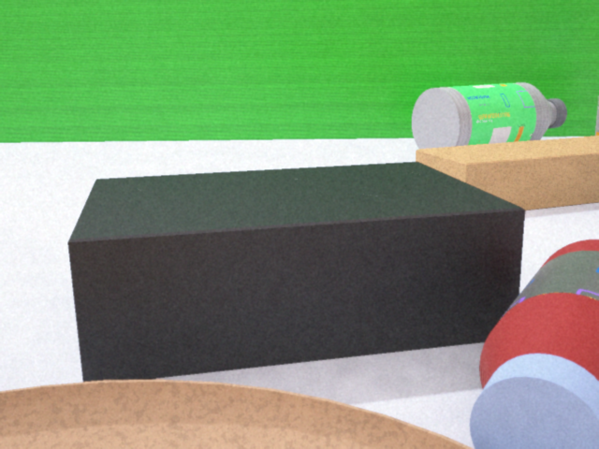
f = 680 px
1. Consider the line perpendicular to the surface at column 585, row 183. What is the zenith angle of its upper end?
90 deg.
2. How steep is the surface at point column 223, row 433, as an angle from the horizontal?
30 deg.
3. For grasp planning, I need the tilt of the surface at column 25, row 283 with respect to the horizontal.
0 deg.
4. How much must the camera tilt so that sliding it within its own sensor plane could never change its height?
75 deg.
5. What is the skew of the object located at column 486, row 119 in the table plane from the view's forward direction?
61 deg.
